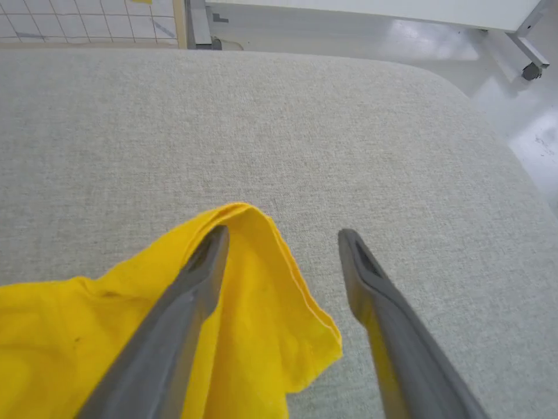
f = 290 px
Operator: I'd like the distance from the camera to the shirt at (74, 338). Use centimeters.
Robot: 11.7 cm or so.
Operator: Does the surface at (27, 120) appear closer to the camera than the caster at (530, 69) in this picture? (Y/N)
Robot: Y.
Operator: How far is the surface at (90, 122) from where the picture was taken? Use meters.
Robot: The depth is 0.169 m.
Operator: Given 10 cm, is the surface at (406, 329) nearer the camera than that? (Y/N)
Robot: Y.
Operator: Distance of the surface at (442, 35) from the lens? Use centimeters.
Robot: The surface at (442, 35) sits about 100.7 cm away.
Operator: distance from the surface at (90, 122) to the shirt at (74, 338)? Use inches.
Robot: Straight line: 4.8 in.
